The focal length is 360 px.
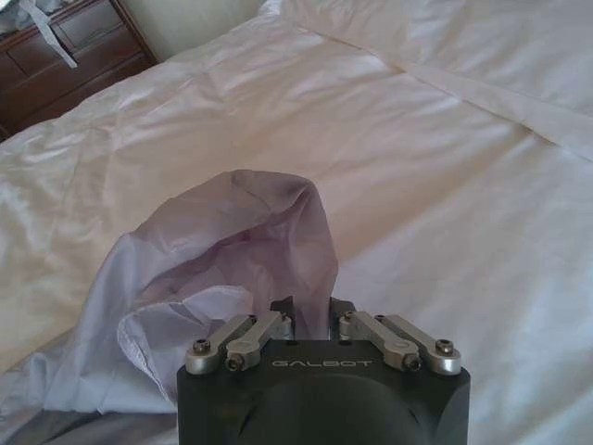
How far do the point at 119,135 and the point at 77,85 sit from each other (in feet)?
6.765

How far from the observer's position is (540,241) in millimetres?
271

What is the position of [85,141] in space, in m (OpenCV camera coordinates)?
(-0.536, -0.218, 0.934)

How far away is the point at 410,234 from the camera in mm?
323

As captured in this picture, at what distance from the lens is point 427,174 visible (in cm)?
37.0

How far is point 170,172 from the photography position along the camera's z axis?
23.71 inches

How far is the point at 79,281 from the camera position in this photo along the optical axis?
47.9 cm

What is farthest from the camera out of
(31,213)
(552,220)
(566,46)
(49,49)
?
(49,49)

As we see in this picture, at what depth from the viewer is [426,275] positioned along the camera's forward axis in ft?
0.950

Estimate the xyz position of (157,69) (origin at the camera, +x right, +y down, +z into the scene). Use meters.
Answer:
(-0.446, -0.516, 1.197)

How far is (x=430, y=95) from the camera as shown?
0.471 m

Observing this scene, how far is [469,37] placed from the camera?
0.456 metres

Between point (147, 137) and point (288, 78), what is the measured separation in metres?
0.334

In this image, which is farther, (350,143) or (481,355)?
(350,143)

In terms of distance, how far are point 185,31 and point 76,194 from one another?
275.8 cm

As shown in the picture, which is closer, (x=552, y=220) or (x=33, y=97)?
(x=552, y=220)

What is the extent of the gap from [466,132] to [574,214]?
6.12 inches

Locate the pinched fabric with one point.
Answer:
[236, 241]
